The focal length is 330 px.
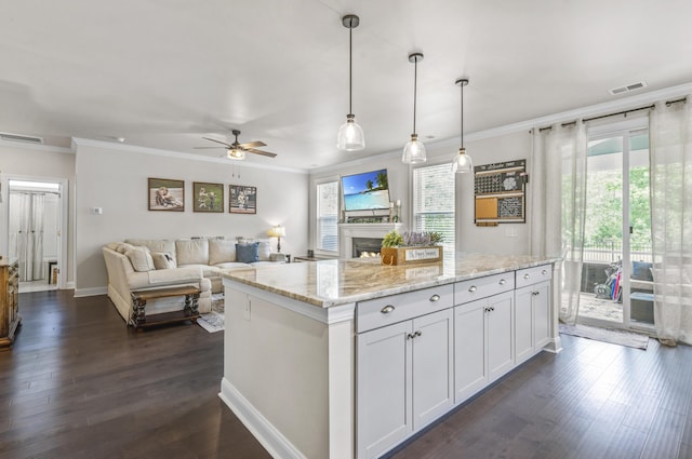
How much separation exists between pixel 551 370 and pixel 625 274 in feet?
6.47

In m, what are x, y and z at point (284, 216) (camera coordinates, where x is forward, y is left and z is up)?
(8.05, 1.49, 0.32)

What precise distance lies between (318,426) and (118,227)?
5.94 meters

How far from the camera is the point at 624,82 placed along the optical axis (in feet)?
10.7

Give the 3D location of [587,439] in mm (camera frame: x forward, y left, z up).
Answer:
(1913, -1406, -1220)

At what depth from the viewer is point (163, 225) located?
20.8 ft

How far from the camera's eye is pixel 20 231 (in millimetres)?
6812

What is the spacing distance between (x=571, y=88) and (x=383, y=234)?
367cm

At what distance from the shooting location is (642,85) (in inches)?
132

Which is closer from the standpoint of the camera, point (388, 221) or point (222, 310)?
point (222, 310)

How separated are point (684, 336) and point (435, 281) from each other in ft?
11.2

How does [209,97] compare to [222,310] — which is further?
[222,310]

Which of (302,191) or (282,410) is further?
(302,191)

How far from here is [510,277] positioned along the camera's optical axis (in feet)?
8.75

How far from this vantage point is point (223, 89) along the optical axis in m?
3.42

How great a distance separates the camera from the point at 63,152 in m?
6.14

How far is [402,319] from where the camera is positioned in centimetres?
176

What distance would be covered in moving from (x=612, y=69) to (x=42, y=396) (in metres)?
5.35

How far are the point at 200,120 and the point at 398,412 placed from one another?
424 centimetres

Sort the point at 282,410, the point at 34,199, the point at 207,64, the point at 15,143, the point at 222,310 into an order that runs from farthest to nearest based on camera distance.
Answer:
the point at 34,199 → the point at 15,143 → the point at 222,310 → the point at 207,64 → the point at 282,410

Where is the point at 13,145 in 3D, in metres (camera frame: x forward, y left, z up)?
(5.68, 5.75, 1.46)

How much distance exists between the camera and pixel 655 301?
355 cm

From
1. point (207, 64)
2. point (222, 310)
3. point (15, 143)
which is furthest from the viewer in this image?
point (15, 143)
